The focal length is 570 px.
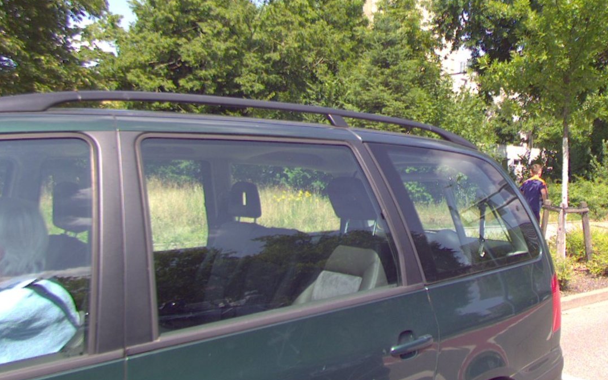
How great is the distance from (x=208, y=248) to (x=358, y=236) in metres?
0.95

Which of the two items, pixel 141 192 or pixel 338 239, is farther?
pixel 338 239

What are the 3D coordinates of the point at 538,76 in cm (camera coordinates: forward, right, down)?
(835, 362, -168)

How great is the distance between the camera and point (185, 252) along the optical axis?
10.6ft

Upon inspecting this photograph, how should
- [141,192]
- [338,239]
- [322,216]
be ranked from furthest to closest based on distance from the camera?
[338,239]
[322,216]
[141,192]

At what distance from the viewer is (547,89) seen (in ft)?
27.8

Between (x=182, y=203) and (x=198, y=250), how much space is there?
166 cm

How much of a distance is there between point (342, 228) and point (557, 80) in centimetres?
618

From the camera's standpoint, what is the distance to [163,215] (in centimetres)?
188

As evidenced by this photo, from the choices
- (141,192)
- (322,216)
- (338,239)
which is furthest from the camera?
(338,239)

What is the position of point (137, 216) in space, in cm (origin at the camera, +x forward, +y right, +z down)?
(182, -51, 8)

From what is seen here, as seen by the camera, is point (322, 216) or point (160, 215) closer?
point (160, 215)

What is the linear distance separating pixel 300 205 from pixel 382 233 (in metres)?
1.88

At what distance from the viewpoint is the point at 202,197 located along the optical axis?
66.5 inches

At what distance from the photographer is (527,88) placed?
8.66 m

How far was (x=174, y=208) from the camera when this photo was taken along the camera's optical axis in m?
1.70

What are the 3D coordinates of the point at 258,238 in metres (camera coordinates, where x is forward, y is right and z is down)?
(3.42, -0.26, 0.28)

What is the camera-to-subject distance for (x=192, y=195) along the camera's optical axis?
1662 millimetres

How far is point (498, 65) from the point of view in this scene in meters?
8.28

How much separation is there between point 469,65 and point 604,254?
3549 mm

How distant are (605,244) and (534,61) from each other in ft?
10.5

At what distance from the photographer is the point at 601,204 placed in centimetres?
1926

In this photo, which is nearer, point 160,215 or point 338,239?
point 160,215
